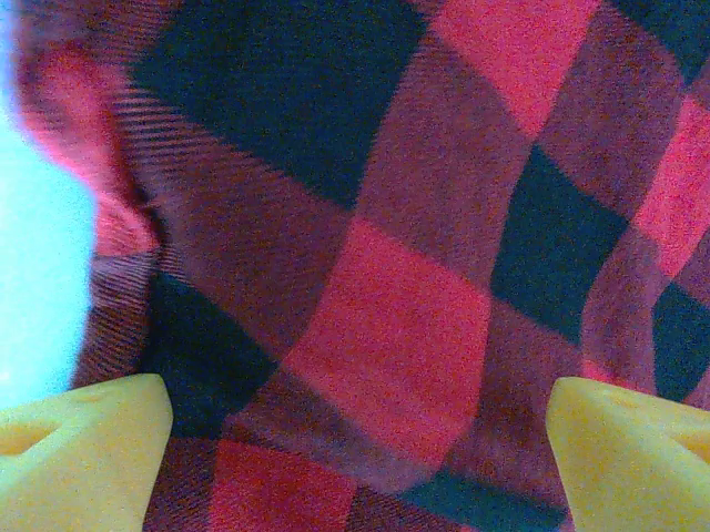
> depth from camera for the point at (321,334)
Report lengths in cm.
10.3 cm
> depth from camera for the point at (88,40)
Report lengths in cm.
7.4 cm
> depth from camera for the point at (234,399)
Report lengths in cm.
10.1 cm
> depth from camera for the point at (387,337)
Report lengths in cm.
10.9 cm
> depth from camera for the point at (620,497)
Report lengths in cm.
7.0 cm
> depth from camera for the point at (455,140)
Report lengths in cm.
10.3 cm
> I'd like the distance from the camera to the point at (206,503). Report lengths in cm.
10.4 cm
